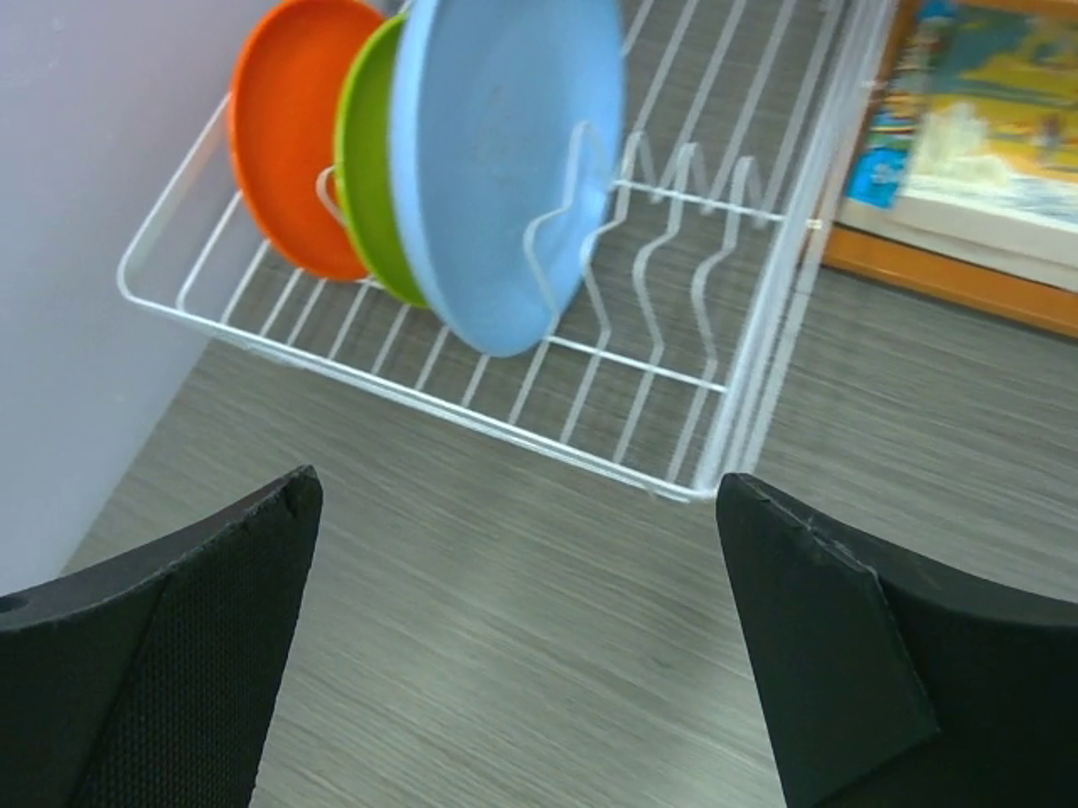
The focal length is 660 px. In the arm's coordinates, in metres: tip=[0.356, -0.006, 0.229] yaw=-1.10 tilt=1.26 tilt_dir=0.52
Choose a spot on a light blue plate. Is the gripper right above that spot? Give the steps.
Light blue plate: at (496, 76)
Where the gripper would land: (588, 591)
Gap right in the image ≈ -0.026 m
Gap up in the image ≈ 0.211 m
Image right, in the arm's axes = (cos(yaw), sin(yaw)) = (cos(-1.10), sin(-1.10)) = (0.454, -0.891)
Image up, in the arm's axes = (-sin(yaw), cos(yaw)) = (0.891, 0.454)
Move = gap right × image right + gap up × image up = -0.026 × (0.454, -0.891) + 0.211 × (0.891, 0.454) = (0.176, 0.119) m
Goal = tip + move = (0.356, -0.006) + (0.176, 0.119) = (0.532, 0.113) m
Distance to move = √(0.176² + 0.119²) = 0.212 m
Lined up (within 0.02 m)? 0.212 ≥ 0.02, so no
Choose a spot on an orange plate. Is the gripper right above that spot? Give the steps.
Orange plate: at (297, 58)
Where the gripper would land: (588, 591)
Gap right in the image ≈ -0.134 m
Gap up in the image ≈ 0.255 m
Image right, in the arm's axes = (cos(yaw), sin(yaw)) = (cos(-1.10), sin(-1.10)) = (0.454, -0.891)
Image up, in the arm's axes = (-sin(yaw), cos(yaw)) = (0.891, 0.454)
Move = gap right × image right + gap up × image up = -0.134 × (0.454, -0.891) + 0.255 × (0.891, 0.454) = (0.166, 0.235) m
Goal = tip + move = (0.356, -0.006) + (0.166, 0.235) = (0.522, 0.229) m
Distance to move = √(0.166² + 0.235²) = 0.288 m
Lined up (within 0.02 m)? 0.288 ≥ 0.02, so no
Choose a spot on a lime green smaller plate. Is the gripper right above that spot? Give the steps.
Lime green smaller plate: at (361, 138)
Where the gripper would land: (588, 591)
Gap right in the image ≈ -0.093 m
Gap up in the image ≈ 0.195 m
Image right, in the arm's axes = (cos(yaw), sin(yaw)) = (cos(-1.10), sin(-1.10)) = (0.454, -0.891)
Image up, in the arm's axes = (-sin(yaw), cos(yaw)) = (0.891, 0.454)
Move = gap right × image right + gap up × image up = -0.093 × (0.454, -0.891) + 0.195 × (0.891, 0.454) = (0.132, 0.171) m
Goal = tip + move = (0.356, -0.006) + (0.132, 0.171) = (0.488, 0.165) m
Distance to move = √(0.132² + 0.171²) = 0.216 m
Lined up (within 0.02 m)? 0.216 ≥ 0.02, so no
